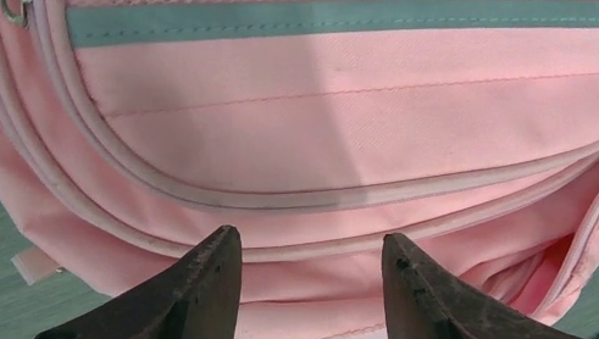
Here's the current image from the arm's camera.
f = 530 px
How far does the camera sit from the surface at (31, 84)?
The depth is 5.6 in.
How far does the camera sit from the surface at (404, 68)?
The depth is 6.4 in.
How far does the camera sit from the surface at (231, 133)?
The depth is 5.9 in.
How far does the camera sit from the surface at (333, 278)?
The depth is 7.6 in.
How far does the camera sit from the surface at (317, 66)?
The depth is 6.0 in.
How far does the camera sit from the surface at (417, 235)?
The depth is 7.7 in.
